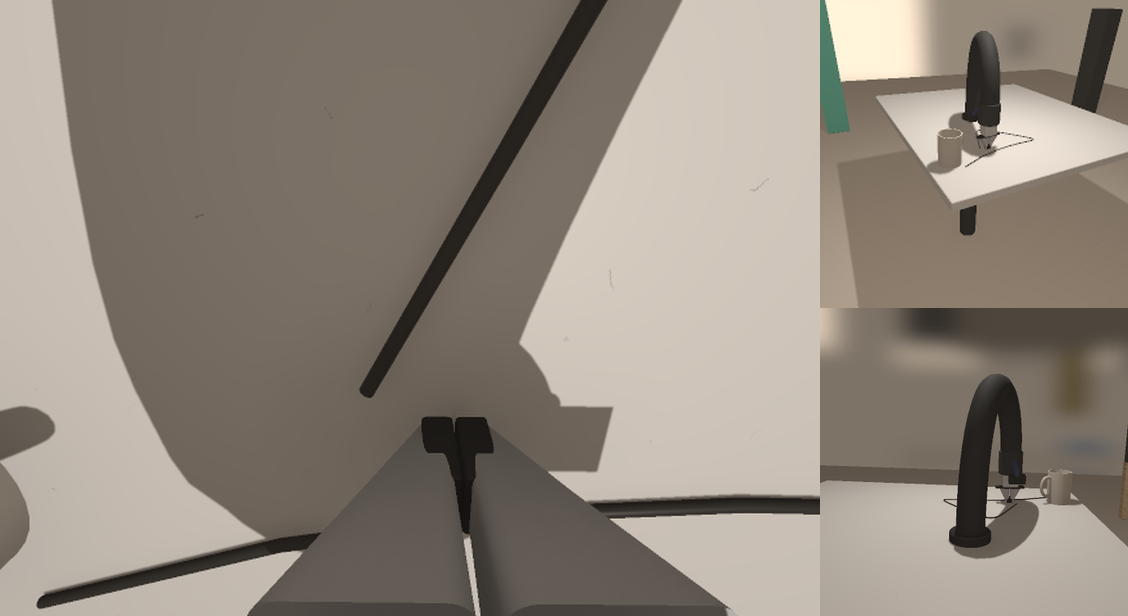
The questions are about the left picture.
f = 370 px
(1) Depth to the spot at pixel column 347, row 290, please. [centimetres] Digits only.
Solution: 8.2
(2) What's the distance from my viewpoint to the spot at pixel column 173, row 293? [centimetres] Digits only.
Solution: 8.3
(3) I'm checking: the spot at pixel column 350, row 415 further than 4.4 cm from the camera? Write 1 for yes and 0 for no.
Solution: 1
(4) What distance is there between the spot at pixel column 723, row 216 and the spot at pixel column 347, row 290? [centimetres] Digits only.
Solution: 7.9
(5) If you measured straight from the spot at pixel column 177, row 122 to the spot at pixel column 62, row 85 with a ruler, what would you get? [centimetres] Digits only.
Solution: 2.1
(6) Measure the spot at pixel column 350, row 415 to the spot at pixel column 121, row 434, straight line. [centimetres] Digits only.
Solution: 6.2
(7) How far away from the viewer does the spot at pixel column 723, row 216 sit? [centimetres] Digits only.
Solution: 7.5
(8) Which is nearer in depth, the spot at pixel column 121, row 434 or the spot at pixel column 177, row 122?
Solution: spot at pixel column 177, row 122
